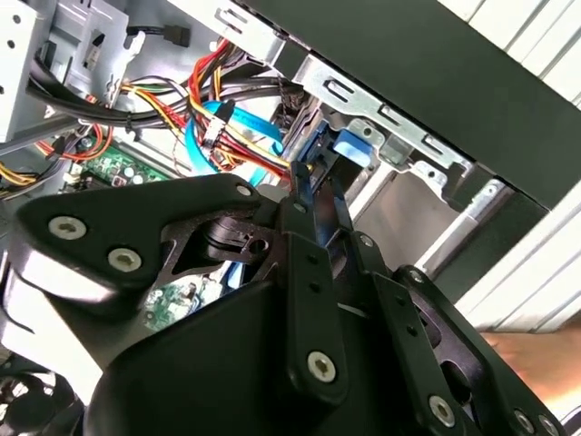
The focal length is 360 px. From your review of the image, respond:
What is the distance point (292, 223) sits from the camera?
11.0 centimetres

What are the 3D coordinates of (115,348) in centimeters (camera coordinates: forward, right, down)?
(6.5, -3.2, 2.4)

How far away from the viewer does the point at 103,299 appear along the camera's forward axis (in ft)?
0.214

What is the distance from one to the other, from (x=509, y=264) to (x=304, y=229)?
0.339 meters

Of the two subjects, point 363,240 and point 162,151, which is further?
point 162,151

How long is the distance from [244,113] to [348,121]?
67 millimetres

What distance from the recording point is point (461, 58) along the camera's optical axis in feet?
0.421

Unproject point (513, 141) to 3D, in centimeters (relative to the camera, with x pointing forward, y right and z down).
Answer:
(14.0, 8.8, -3.0)

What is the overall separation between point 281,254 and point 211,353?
0.036 metres

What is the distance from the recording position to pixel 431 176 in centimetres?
16.2

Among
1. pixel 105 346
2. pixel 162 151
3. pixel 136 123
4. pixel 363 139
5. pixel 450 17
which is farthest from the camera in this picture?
pixel 162 151

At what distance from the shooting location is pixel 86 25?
23.0 centimetres

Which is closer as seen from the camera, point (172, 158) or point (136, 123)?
point (136, 123)

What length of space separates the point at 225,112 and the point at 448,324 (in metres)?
0.115

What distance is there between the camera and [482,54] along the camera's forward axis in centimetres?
12.7

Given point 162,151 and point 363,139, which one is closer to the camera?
point 363,139

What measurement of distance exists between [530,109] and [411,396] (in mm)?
121

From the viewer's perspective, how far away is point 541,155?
0.142 metres

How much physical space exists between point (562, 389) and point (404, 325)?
40.0cm

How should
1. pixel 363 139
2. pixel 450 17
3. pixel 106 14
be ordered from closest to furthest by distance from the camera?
pixel 450 17
pixel 363 139
pixel 106 14

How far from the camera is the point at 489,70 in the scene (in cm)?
13.0

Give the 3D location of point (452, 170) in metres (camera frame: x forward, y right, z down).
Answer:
(0.158, 0.072, -0.020)

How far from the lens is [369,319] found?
0.310ft
